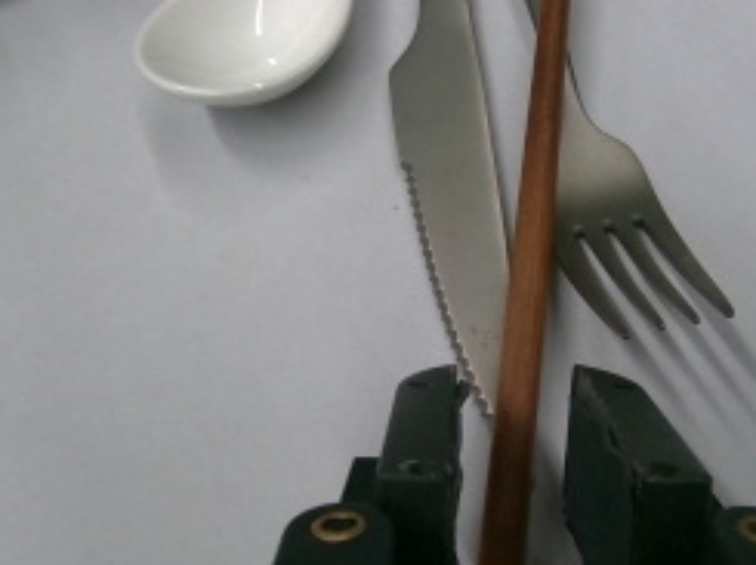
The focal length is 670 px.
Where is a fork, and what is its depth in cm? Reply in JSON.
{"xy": [609, 205], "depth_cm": 13.5}
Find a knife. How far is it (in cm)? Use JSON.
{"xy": [436, 81], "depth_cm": 15.0}
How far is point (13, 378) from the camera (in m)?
0.14
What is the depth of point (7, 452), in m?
0.13
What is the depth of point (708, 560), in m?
0.07
